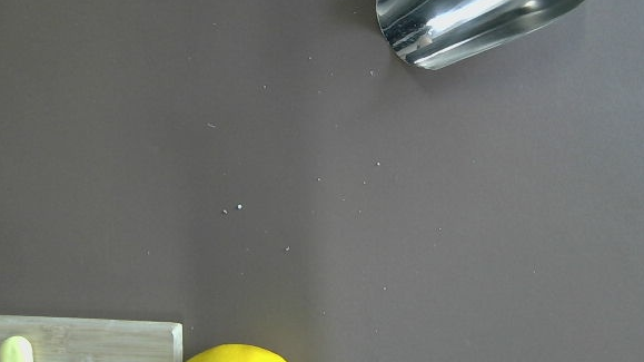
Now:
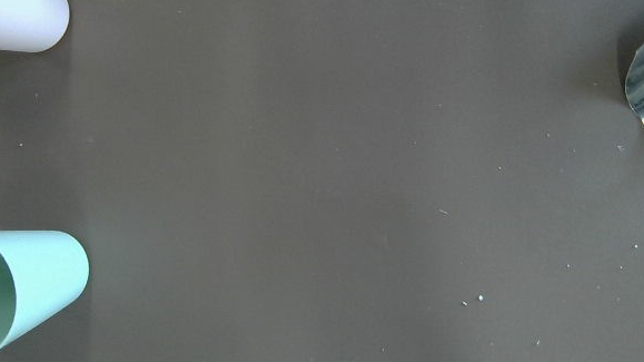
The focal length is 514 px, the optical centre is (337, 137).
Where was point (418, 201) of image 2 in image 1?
[189, 114]
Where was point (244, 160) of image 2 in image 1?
[24, 67]
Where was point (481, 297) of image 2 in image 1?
[239, 207]
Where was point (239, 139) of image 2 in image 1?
[21, 46]
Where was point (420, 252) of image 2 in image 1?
[188, 162]
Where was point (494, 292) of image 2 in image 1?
[252, 202]
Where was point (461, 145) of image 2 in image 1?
[231, 63]
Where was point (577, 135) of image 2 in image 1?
[336, 59]
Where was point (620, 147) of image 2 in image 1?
[371, 73]
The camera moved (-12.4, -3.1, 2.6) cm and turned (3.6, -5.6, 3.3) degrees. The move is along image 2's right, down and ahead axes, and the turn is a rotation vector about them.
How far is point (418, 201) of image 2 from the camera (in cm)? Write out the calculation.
Same point in image 1: (189, 114)
Lens distortion: small
Without the rotation = (189, 114) rotated by (-3.6, 5.6, -3.3) degrees = (242, 153)
Disparity in x = 242 − 418 = -176 px
Pixels from centre = 242 − 337 = -95 px
Depth = (focal length × move right − pixels from centre × move ahead) / disparity = (514 × (-12.4) − (-95) × 2.6) / (-176) = (-6373.6 − (-247)) / (-176) = -6126.6 / (-176) = 34.8 cm
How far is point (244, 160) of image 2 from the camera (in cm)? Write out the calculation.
Same point in image 1: (24, 67)
Lens distortion: small
Without the rotation = (24, 67) rotated by (-3.6, 5.6, -3.3) degrees = (88, 118)
Disparity in x = 88 − 244 = -156 px
Pixels from centre = 88 − 337 = -249 px
Depth = (focal length × move right − pixels from centre × move ahead) / disparity = (514 × (-12.4) − (-249) × 2.6) / (-156) = (-6373.6 − (-647.4)) / (-156) = -5726.2 / (-156) = 36.7 cm
